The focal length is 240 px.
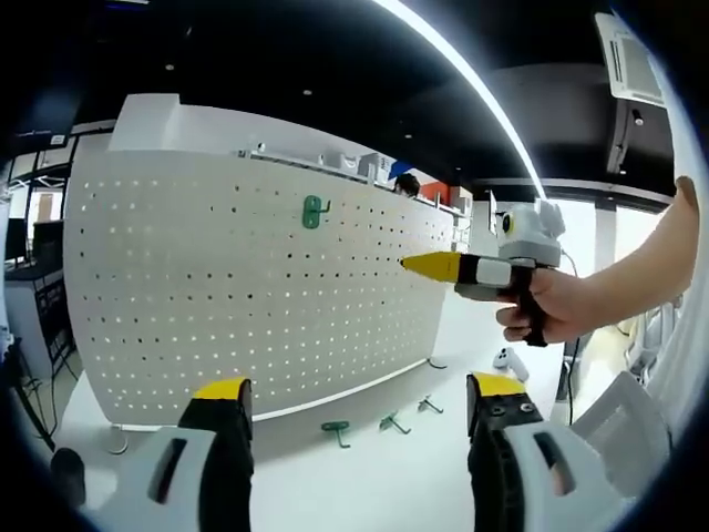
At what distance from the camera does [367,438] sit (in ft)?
0.941

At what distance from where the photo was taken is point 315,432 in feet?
0.949

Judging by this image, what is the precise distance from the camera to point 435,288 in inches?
20.61

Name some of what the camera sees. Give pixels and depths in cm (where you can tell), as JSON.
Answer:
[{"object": "pegboard", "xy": [222, 310], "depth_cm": 24.8}, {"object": "green hook", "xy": [315, 211], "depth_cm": 30.3}, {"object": "bench", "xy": [366, 488]}]

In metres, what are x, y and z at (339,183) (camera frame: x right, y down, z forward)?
(-0.026, -0.126, 0.321)

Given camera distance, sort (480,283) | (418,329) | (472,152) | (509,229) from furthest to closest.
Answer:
(472,152)
(418,329)
(509,229)
(480,283)

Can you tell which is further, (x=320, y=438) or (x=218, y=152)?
(x=218, y=152)

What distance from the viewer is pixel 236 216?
243 mm

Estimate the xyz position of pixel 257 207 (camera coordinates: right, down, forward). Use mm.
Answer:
(-120, -75, 257)

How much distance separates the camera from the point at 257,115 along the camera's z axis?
87.28 inches

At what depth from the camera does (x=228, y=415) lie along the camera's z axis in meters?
0.065

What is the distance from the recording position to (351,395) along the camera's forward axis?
0.398 m

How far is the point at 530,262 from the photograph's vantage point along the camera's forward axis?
0.603 ft

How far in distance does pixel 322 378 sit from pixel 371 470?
17.6 centimetres

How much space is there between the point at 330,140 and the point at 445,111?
160.9 cm

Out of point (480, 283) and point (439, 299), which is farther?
point (439, 299)

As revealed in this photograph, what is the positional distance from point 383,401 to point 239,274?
33.0 centimetres

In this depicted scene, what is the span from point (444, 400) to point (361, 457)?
8.51 inches
